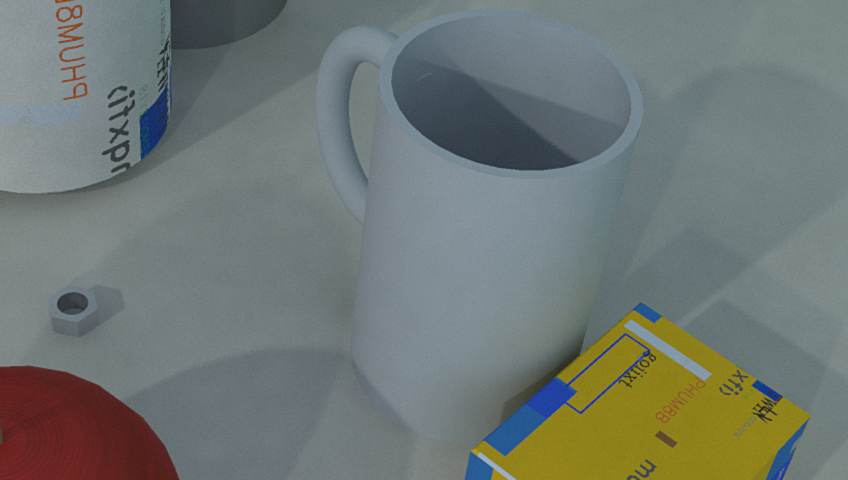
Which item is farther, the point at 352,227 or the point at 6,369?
the point at 352,227

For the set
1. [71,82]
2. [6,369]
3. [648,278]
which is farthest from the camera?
[648,278]

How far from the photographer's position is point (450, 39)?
40.3 cm

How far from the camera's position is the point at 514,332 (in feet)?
1.299

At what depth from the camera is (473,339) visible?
0.397 m

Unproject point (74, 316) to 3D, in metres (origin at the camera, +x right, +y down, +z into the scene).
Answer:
(-0.098, 0.021, 0.436)

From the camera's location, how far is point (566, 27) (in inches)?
15.81

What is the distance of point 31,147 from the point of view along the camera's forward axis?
45.8 centimetres

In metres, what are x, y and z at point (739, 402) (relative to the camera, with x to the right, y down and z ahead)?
(0.082, 0.042, 0.405)

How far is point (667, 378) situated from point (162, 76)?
183mm

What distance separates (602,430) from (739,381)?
4.3 centimetres

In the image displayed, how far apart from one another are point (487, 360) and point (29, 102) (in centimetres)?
15.4

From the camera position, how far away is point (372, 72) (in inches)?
21.20

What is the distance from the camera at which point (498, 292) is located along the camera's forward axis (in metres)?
0.384

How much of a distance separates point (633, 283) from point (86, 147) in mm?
171

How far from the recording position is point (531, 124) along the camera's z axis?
42.5 centimetres

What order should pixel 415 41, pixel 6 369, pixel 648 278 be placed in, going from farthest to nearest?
1. pixel 648 278
2. pixel 415 41
3. pixel 6 369

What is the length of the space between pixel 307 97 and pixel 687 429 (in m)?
0.193

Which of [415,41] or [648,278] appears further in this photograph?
[648,278]

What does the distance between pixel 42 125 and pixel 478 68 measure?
0.434 ft

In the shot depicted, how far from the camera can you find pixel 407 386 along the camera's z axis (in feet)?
1.370

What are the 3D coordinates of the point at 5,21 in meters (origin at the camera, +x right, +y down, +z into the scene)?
(-0.115, -0.060, 0.425)

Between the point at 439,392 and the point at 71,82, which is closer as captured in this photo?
the point at 439,392
